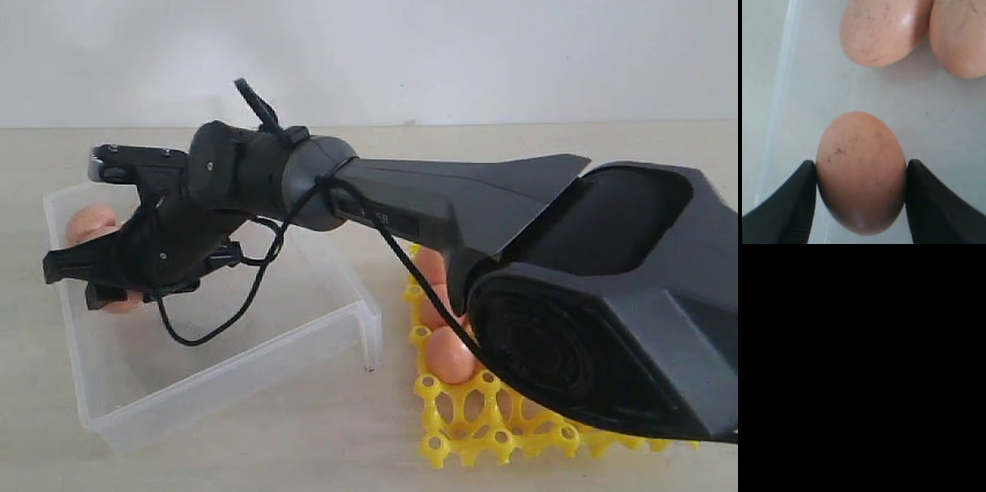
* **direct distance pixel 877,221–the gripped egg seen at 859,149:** 2.9 cm
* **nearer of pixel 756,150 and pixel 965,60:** Pixel 965,60
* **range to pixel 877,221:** 10.3 cm
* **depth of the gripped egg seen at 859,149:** 10.4 cm
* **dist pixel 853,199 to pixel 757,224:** 3.9 cm
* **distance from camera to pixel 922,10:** 11.7 cm
